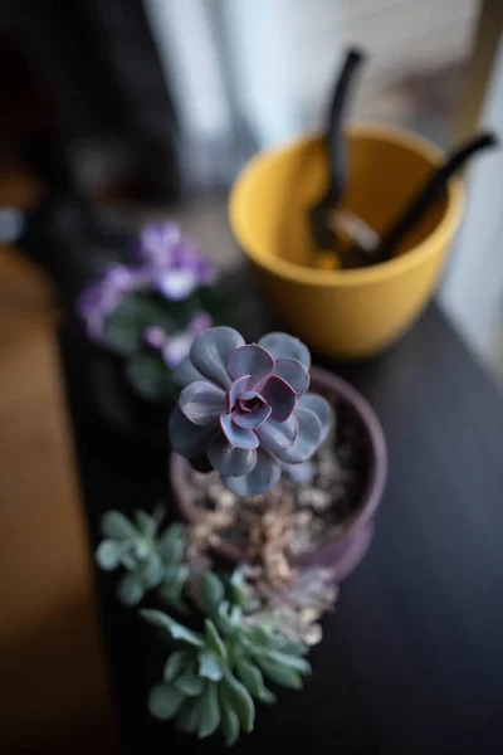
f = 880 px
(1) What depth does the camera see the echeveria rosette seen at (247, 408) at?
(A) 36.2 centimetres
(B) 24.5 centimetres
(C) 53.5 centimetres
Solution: A
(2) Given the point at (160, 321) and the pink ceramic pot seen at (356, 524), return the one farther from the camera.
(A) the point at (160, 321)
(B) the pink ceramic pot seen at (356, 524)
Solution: A
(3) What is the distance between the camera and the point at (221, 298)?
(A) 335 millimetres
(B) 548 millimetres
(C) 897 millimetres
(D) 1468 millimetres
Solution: B
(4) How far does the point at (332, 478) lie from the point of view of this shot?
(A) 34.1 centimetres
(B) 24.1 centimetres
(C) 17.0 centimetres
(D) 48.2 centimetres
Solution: D
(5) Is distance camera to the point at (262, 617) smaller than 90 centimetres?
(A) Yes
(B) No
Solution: A
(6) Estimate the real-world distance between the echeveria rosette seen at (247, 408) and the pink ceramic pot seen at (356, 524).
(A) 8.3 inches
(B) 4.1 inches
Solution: B
